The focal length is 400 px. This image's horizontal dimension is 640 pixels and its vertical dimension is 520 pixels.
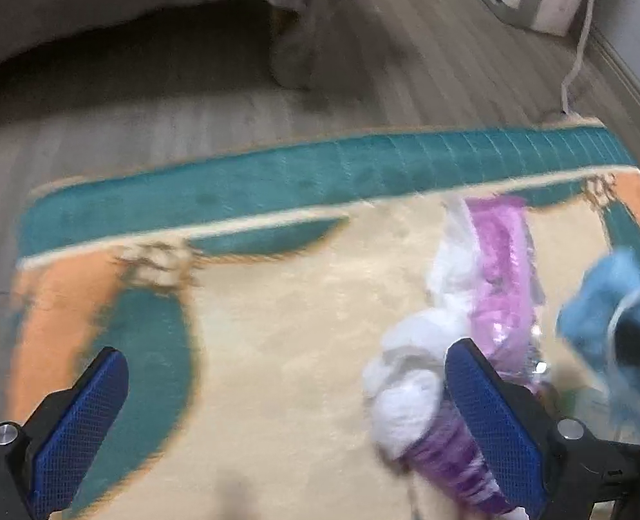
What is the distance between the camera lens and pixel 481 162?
0.831 ft

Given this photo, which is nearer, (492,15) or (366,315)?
(366,315)

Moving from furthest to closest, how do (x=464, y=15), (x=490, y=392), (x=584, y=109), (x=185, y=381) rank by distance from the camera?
(x=464, y=15) > (x=584, y=109) > (x=185, y=381) > (x=490, y=392)

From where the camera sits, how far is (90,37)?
0.65 m

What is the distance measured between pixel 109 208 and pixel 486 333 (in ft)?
0.74

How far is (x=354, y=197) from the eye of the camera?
0.23 metres

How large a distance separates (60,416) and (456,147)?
0.872 ft

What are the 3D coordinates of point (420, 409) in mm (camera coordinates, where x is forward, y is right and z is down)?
(160, 44, 65)

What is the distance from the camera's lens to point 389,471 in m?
0.18

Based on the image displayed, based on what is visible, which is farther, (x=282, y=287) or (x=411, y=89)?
(x=411, y=89)

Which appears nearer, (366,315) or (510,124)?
(366,315)

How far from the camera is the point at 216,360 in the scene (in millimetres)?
196

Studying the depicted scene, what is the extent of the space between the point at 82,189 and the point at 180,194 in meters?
0.07

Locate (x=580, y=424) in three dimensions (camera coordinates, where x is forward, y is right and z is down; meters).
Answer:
(0.068, 0.058, 0.037)

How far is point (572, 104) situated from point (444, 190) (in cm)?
70.8

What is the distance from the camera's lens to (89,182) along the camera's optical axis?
0.739ft

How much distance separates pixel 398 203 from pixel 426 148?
0.05 m

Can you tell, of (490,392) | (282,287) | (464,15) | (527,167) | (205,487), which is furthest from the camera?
(464,15)

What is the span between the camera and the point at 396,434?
6.21 inches

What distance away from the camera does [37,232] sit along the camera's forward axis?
208mm

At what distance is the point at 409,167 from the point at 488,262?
0.261 feet

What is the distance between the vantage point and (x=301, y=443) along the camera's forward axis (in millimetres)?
183

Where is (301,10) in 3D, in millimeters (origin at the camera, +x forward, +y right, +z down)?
(496, -22, -362)
